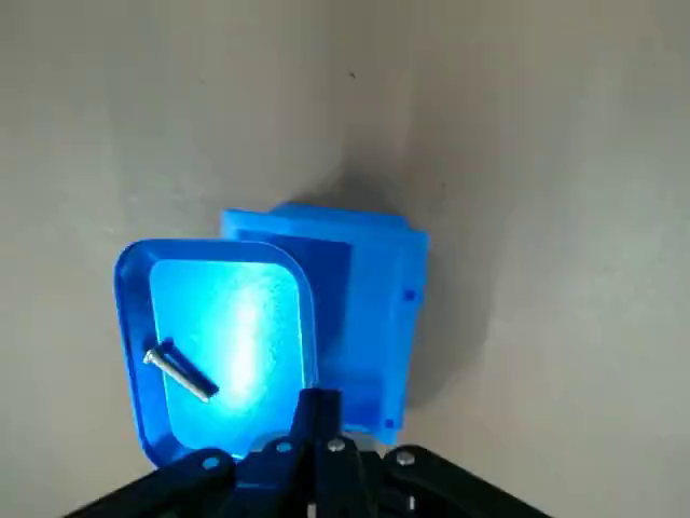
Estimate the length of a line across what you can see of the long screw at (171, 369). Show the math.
Actual size ≈ 3.9 cm
Edges: (146, 353), (210, 396)
Size in pixels = √((210 - 146)² + (396 - 353)²) = 77 px
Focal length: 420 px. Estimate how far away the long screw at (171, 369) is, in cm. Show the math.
Depth = focal length · actual size / size in pixels = 420 · 3.9 / 77 = 21.3 cm
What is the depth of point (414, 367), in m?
0.330
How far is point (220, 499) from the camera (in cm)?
9.2
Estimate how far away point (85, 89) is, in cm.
29.5
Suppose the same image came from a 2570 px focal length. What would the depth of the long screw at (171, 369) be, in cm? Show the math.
Depth = focal length · actual size / size in pixels = 2570 · 3.9 / 77 = 130.2 cm
